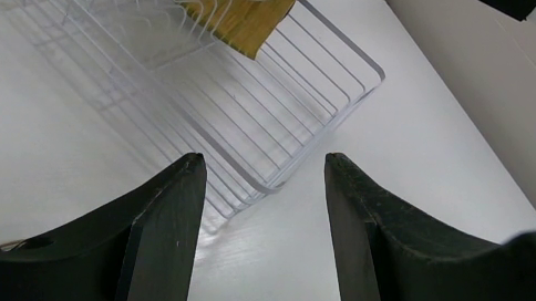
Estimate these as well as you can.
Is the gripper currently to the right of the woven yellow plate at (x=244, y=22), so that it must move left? Yes
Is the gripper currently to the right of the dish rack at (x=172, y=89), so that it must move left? Yes
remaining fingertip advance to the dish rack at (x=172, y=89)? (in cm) 28.5 cm
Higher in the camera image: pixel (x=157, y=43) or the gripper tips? Pixel (x=157, y=43)
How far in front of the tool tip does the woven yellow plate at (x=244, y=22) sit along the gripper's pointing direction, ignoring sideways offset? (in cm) 37.0 cm
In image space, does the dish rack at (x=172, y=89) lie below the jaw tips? No
